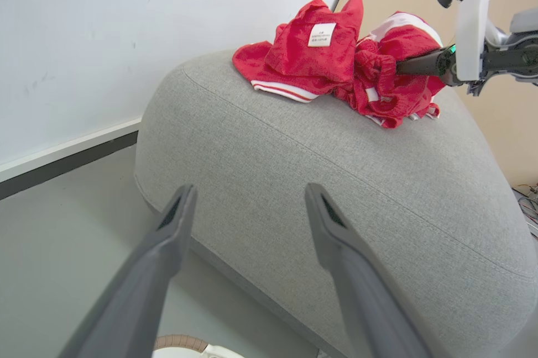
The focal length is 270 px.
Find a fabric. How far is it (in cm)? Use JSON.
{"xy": [414, 182], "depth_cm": 29.9}
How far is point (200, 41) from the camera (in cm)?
71.4
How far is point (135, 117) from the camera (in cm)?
66.7
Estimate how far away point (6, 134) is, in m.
0.427
